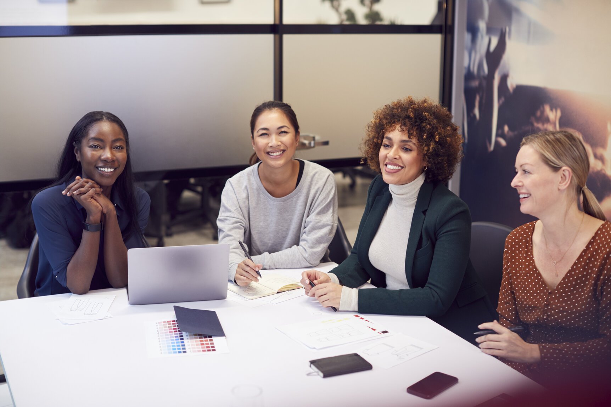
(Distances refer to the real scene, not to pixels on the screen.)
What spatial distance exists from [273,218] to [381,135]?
632 mm

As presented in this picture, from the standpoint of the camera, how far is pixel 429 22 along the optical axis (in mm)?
3697

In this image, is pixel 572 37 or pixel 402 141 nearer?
pixel 402 141

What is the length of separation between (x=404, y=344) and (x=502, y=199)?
2242mm

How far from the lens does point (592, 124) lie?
8.84 feet

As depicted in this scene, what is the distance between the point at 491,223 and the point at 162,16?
216 cm

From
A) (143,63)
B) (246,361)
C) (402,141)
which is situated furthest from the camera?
(143,63)

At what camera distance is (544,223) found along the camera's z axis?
63.3 inches

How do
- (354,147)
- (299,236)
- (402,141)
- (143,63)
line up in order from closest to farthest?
(402,141)
(299,236)
(143,63)
(354,147)

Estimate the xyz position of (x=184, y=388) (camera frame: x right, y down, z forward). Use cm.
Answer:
(-29, 44, 123)

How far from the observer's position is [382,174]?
195cm

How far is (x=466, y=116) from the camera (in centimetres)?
370

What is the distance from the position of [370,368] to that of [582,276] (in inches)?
27.8

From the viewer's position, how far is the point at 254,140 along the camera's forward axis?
2383mm

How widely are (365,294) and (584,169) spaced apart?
2.52 ft

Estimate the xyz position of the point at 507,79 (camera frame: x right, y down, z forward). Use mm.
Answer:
(1287, -791, 3262)

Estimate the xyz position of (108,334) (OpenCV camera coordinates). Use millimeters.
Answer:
(-588, 391, 1523)

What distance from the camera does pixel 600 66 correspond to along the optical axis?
2637 mm

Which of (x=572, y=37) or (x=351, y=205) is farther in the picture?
(x=351, y=205)

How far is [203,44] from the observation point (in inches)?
122

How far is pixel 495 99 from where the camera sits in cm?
338

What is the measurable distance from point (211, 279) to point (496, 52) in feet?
8.37
